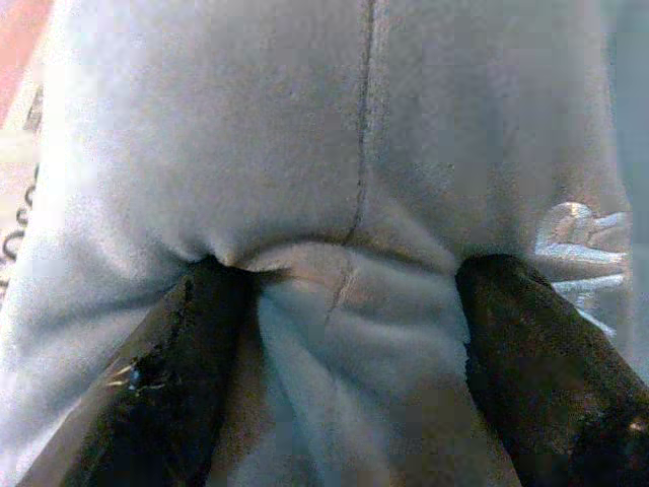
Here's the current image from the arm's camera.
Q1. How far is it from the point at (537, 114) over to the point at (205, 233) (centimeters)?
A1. 6.7

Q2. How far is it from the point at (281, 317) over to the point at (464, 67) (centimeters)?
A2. 5.8

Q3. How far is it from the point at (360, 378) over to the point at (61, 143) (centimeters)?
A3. 7.6

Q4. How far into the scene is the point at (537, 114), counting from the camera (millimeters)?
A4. 78

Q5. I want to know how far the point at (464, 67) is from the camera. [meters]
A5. 0.071

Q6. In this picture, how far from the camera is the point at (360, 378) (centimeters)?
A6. 8.1

